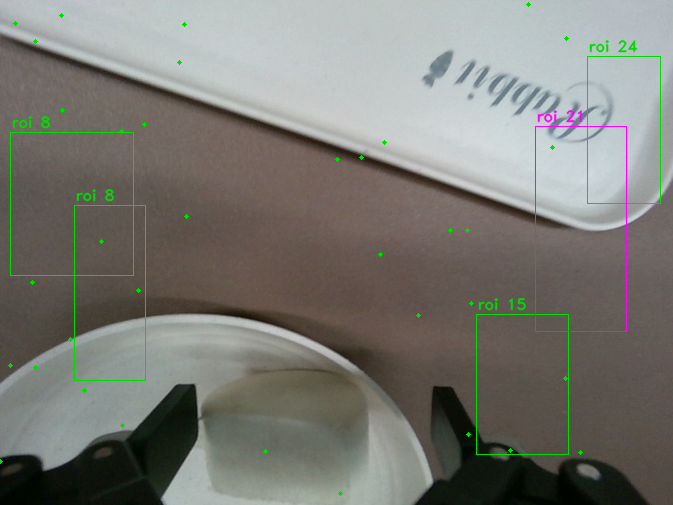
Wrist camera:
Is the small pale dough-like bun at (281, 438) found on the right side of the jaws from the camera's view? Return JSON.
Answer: {"estimate": false}
